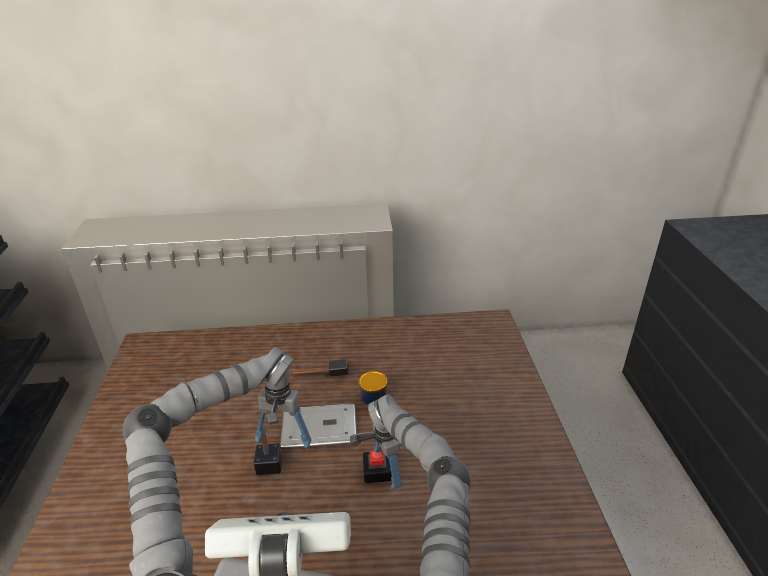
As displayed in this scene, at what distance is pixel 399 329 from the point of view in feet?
7.99

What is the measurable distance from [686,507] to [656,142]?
184.1cm

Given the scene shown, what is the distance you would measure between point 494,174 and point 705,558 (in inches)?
79.65

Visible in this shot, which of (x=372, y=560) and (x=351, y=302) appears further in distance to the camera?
(x=351, y=302)

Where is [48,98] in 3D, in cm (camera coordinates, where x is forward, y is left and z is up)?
(265.5, 158.0, 89.3)

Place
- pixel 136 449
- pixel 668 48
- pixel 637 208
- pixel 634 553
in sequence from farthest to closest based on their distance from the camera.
pixel 637 208
pixel 668 48
pixel 634 553
pixel 136 449

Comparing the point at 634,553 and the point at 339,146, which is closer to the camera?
the point at 634,553

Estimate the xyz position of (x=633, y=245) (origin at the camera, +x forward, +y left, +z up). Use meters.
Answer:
(3.376, -1.495, 0.255)

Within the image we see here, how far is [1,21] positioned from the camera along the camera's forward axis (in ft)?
8.09

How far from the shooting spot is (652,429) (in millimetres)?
2953

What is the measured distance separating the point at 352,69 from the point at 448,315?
126.0cm

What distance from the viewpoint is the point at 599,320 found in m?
3.67

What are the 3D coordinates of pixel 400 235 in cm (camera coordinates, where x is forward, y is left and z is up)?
(321.0, -9.4, 29.9)

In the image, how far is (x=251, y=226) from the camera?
2685 mm

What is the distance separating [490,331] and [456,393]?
1.361 feet

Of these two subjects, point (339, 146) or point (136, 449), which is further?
point (339, 146)

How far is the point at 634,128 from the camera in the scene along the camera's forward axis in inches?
117.04

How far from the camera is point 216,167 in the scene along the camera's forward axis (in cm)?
290.4

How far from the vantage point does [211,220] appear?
274.6 centimetres

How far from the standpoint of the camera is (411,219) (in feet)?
10.37

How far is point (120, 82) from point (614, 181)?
2591 millimetres

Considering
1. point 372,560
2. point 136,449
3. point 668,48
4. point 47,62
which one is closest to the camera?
point 136,449

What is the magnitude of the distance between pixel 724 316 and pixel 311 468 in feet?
5.96
